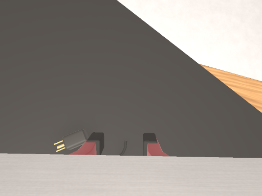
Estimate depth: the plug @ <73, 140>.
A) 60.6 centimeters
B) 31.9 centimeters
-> B) 31.9 centimeters
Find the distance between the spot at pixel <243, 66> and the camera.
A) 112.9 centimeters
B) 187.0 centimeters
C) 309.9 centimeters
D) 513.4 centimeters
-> A) 112.9 centimeters
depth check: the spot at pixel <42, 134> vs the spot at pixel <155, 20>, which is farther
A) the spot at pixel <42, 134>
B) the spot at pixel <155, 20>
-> B) the spot at pixel <155, 20>
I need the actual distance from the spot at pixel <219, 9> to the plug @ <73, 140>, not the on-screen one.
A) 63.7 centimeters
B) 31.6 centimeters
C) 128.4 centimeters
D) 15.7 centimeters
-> C) 128.4 centimeters
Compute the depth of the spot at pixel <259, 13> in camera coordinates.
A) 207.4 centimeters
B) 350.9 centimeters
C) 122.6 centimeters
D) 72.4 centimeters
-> C) 122.6 centimeters
